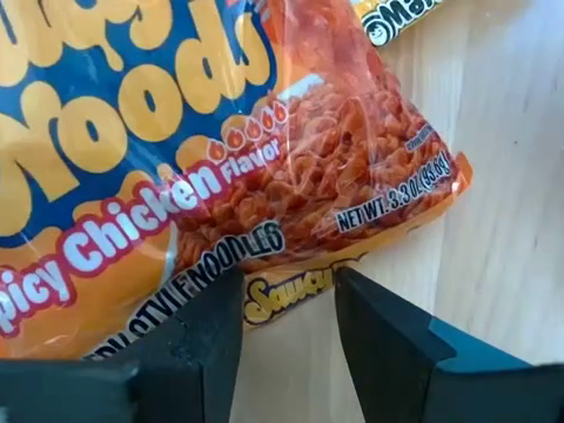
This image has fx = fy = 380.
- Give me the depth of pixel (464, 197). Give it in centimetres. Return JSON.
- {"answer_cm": 14.1}
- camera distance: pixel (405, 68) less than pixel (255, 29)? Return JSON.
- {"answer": false}
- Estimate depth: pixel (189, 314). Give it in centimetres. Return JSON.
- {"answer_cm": 7.3}
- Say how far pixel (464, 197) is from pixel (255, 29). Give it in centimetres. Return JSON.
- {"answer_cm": 9.4}
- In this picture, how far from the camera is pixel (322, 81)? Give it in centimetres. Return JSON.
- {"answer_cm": 10.4}
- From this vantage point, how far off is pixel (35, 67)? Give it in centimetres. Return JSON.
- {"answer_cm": 8.5}
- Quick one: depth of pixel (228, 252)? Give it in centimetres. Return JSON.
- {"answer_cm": 10.1}
